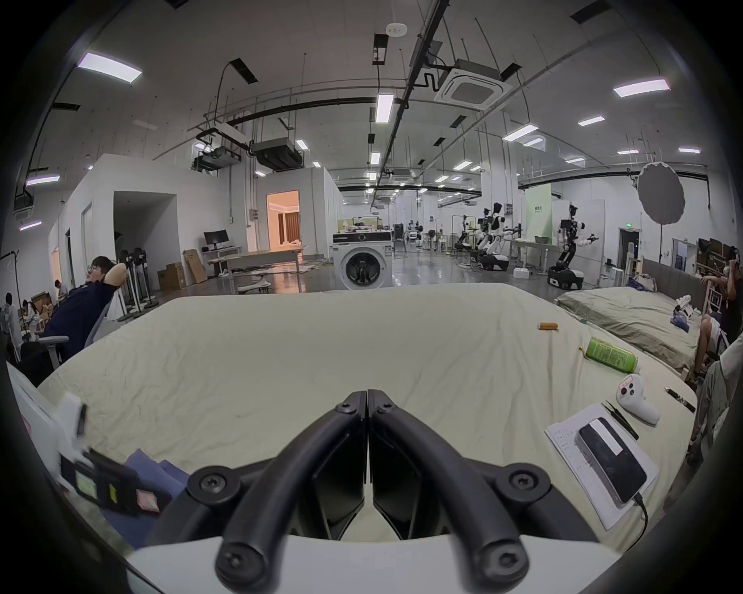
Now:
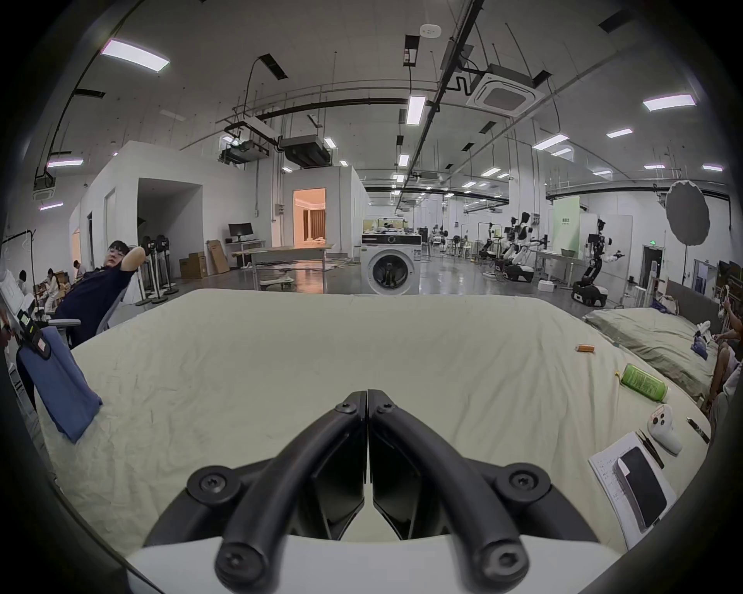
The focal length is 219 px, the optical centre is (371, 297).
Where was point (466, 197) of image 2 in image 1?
[440, 191]
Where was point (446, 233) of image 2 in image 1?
[421, 228]
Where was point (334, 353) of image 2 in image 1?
[300, 343]
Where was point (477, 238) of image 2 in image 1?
[452, 231]
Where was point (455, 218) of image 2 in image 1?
[429, 213]
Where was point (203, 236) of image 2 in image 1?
[179, 247]
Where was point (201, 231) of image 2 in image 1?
[177, 242]
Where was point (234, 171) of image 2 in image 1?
[207, 179]
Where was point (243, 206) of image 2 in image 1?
[217, 213]
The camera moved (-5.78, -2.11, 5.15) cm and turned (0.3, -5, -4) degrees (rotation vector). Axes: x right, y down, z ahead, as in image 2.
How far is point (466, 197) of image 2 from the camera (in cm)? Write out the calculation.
Same point in image 1: (440, 191)
Lens distortion: too large to triangulate
Estimated depth ≈ 697.4 cm
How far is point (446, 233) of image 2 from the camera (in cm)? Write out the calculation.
Same point in image 1: (421, 228)
Lens distortion: small
With the camera's turn undone = (421, 228) rotated by (-0.3, 5, 4) degrees = (446, 232)
Parallax in y = 232 - 233 = -1 px, too small to triangulate
Estimated depth ≈ 716.2 cm
